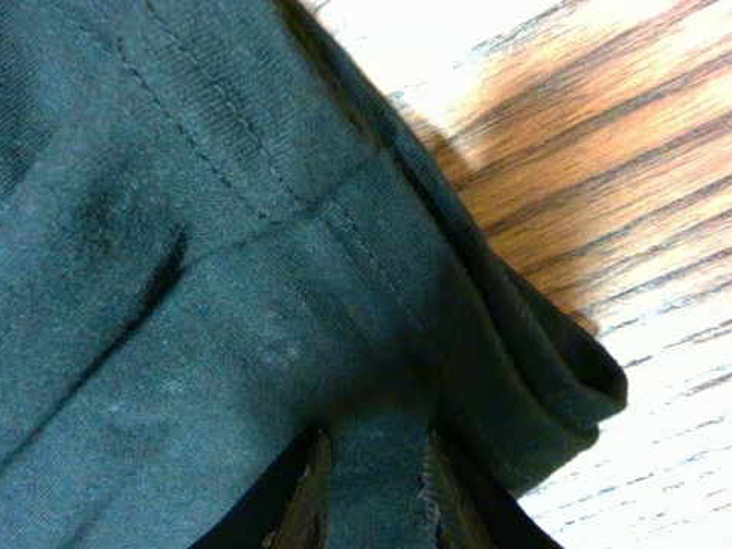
From this vantage point, how far off is the clothes at (166, 229)? Around 0.086 m.
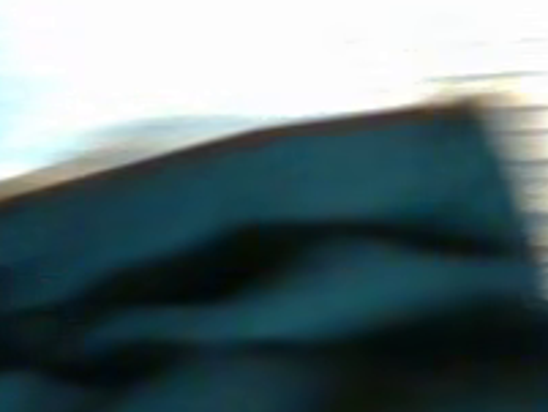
From this vantage point, how far off is the dark cloth at (140, 386)? Around 0.240 m.
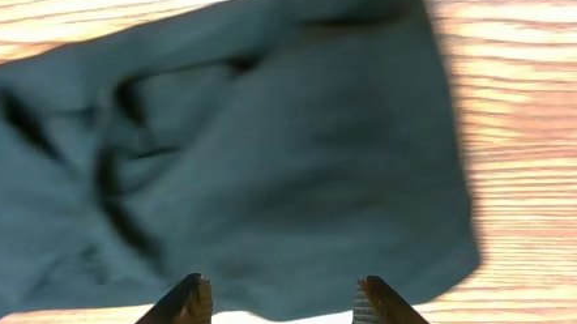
From this vantage point, how far off is the surface at (289, 165)? Around 0.236 m.
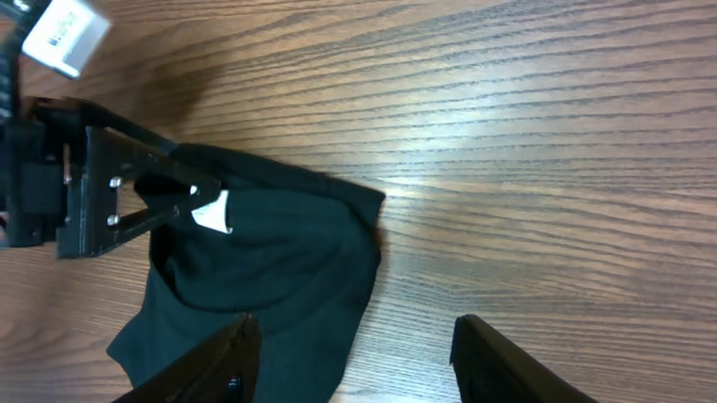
From this vantage point, how far off is the surface at (329, 315)? Around 0.277 m.
